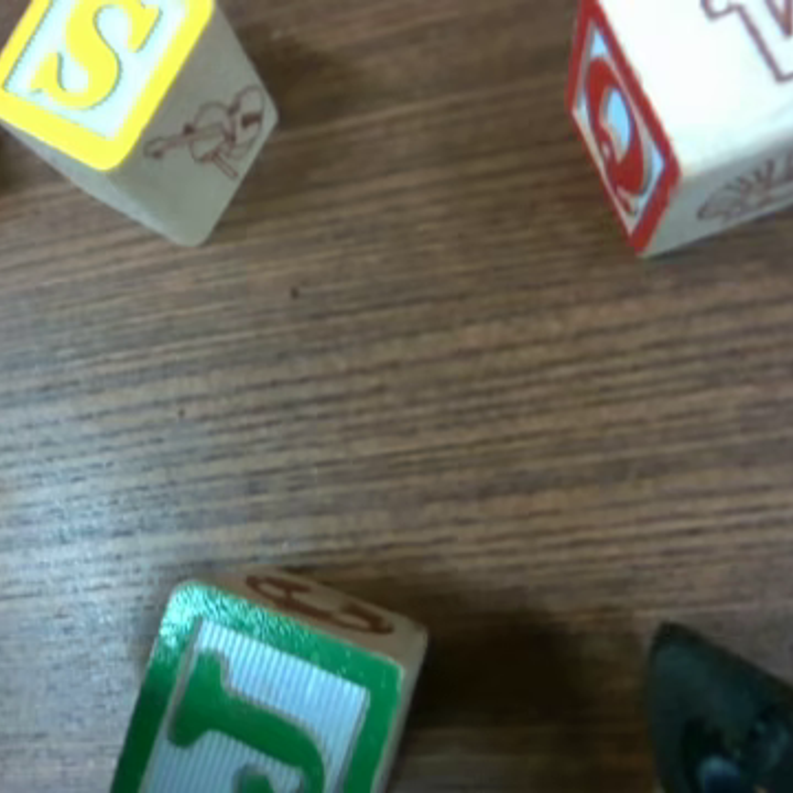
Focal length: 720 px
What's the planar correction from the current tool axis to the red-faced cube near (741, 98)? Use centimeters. 4.9 centimeters right / 6.8 centimeters up.
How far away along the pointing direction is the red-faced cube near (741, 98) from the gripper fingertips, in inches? 0.6 inches.
